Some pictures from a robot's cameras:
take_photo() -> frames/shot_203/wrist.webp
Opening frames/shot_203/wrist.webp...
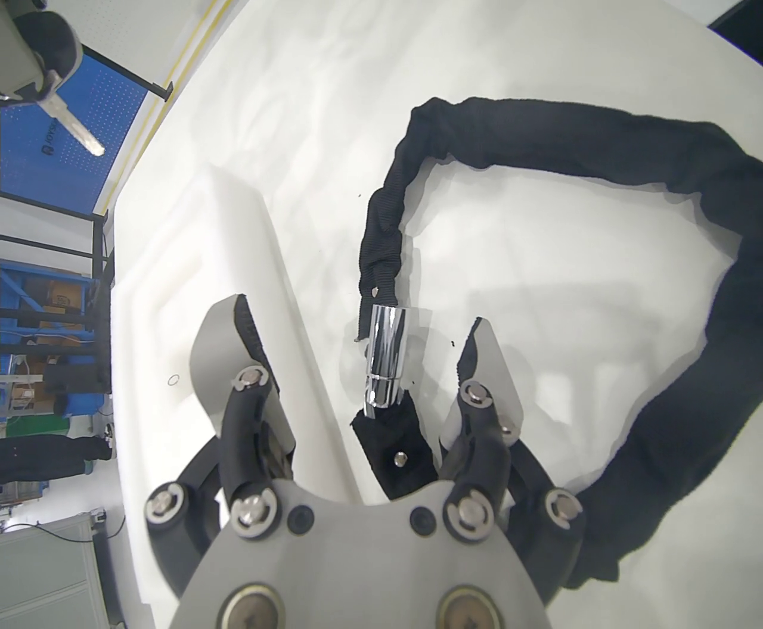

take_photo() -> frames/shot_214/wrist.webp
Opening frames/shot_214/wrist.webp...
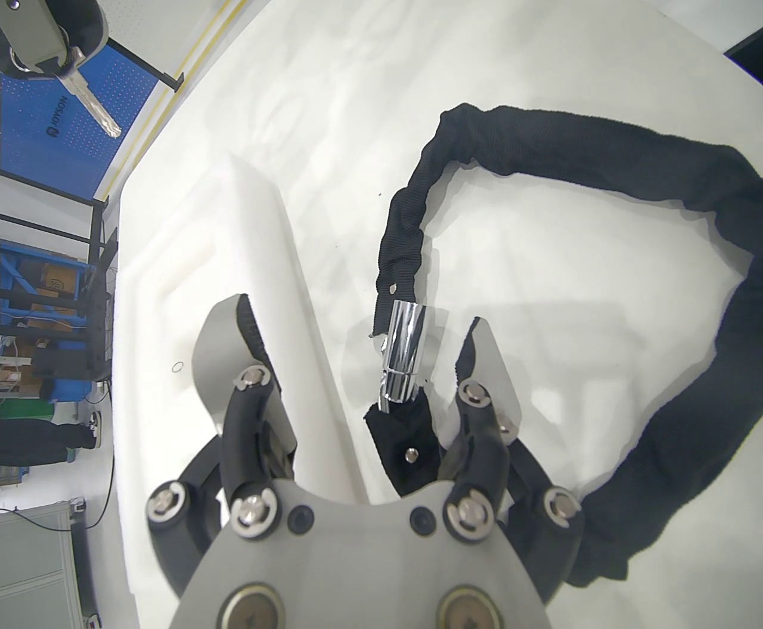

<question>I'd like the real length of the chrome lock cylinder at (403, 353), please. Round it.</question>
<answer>0.05 m</answer>
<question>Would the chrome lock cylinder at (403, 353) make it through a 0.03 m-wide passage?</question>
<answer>yes</answer>
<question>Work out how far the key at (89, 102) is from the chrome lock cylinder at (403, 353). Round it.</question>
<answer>0.21 m</answer>
